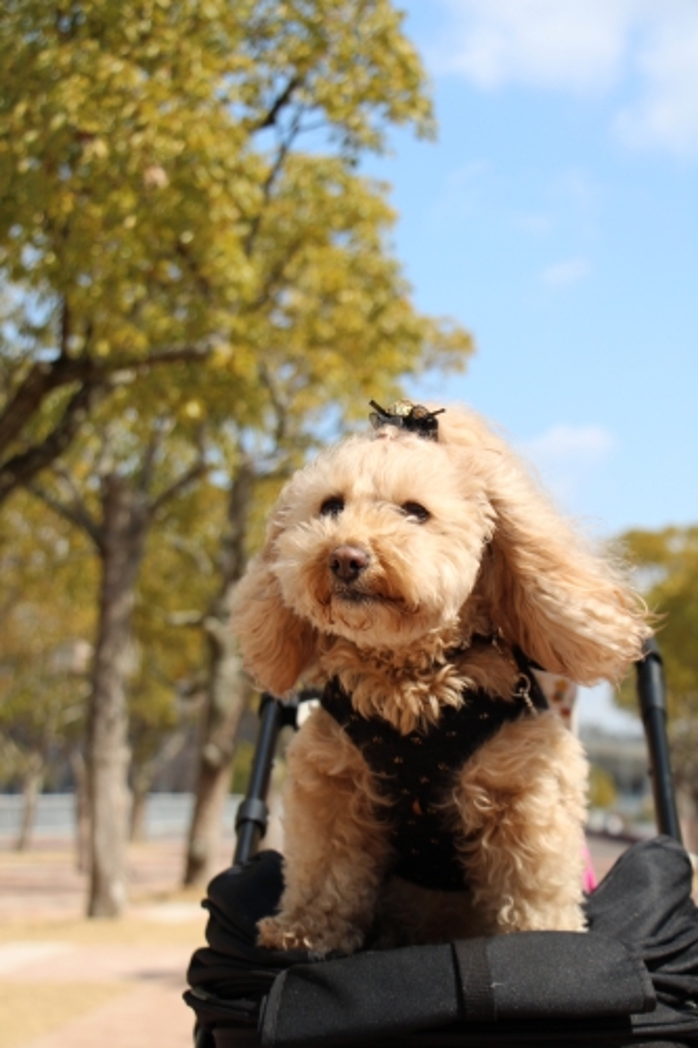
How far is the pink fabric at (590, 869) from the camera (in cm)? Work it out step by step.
Opposite edges: (587, 845), (585, 893)
Actual size ≈ 12.3 cm
Apparent size = √((587 - 585)² + (893 - 845)²) = 48 px
Focal length ≈ 1170 px
Depth = focal length × actual size / apparent size = 1170 × 12.3 / 48 = 299.8 cm
